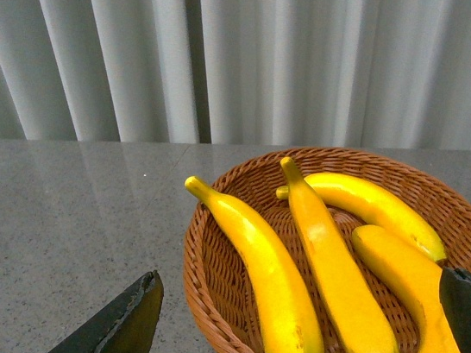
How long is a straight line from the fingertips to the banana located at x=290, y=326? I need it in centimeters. 13.3 cm.
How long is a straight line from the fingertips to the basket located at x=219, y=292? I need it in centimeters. 17.5 cm.
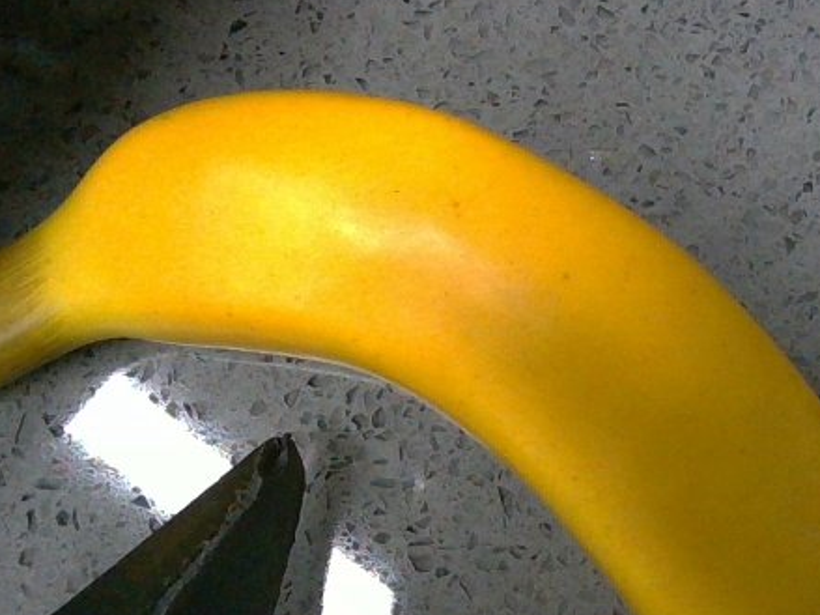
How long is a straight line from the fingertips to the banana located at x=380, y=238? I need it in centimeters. 4.0 cm.
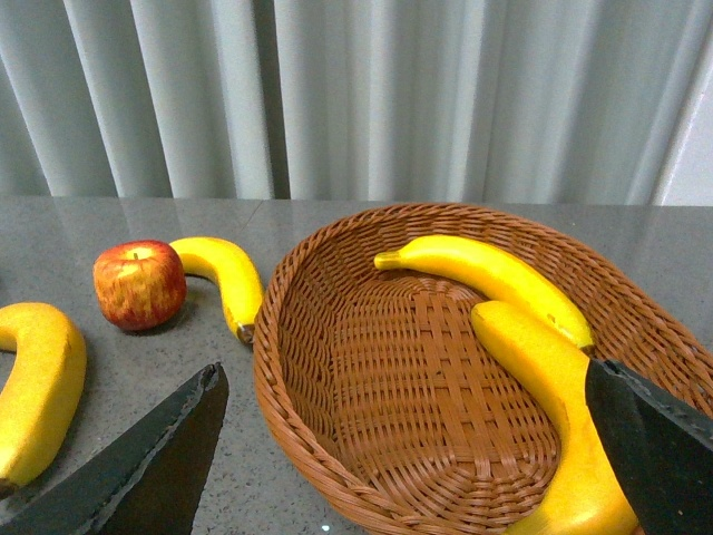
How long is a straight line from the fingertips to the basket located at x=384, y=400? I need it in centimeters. 19.4 cm.
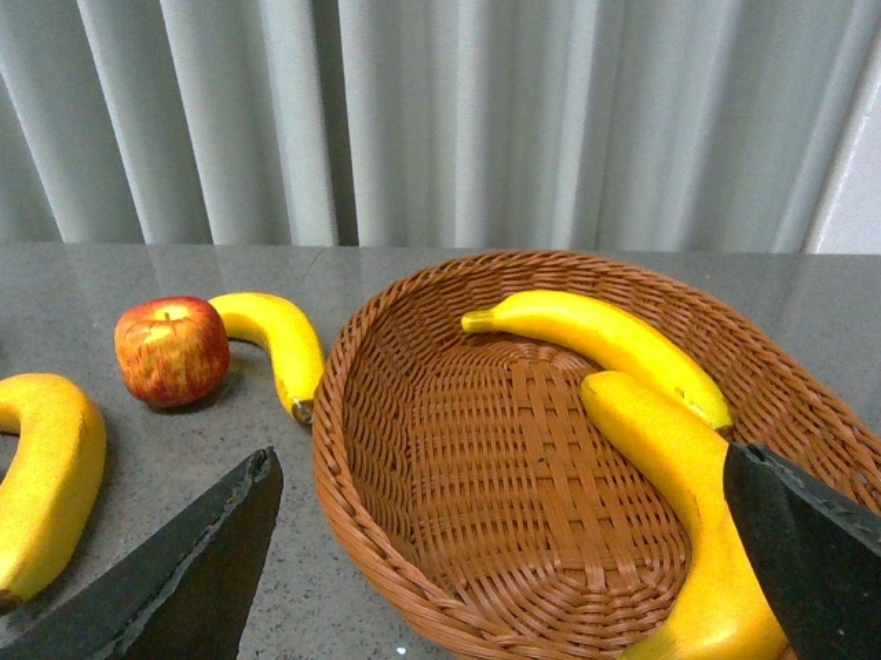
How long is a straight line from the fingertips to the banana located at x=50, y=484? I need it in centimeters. 26.0 cm.
